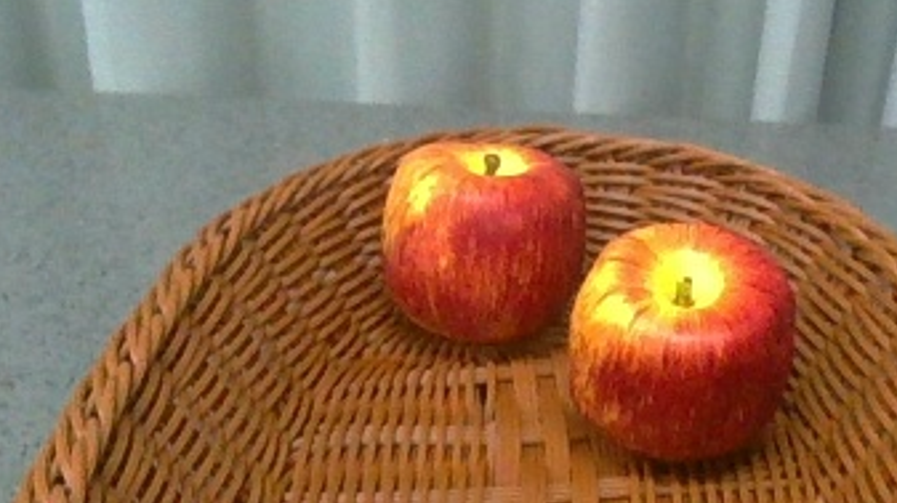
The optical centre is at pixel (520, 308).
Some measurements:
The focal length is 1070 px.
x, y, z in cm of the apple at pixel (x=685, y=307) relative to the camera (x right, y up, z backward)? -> 4.6, 0.0, -30.1
